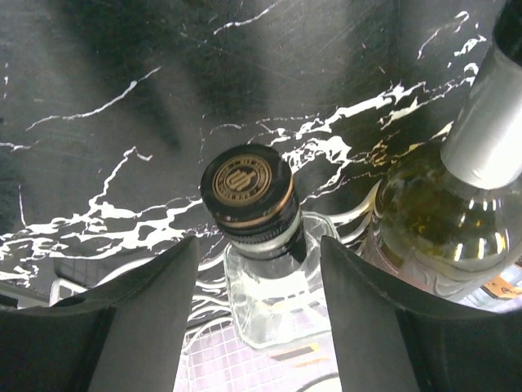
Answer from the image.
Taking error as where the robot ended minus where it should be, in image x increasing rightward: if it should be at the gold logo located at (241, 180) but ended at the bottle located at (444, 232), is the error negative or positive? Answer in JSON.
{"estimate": "positive"}
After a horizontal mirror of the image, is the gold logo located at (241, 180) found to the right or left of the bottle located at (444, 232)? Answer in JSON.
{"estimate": "right"}
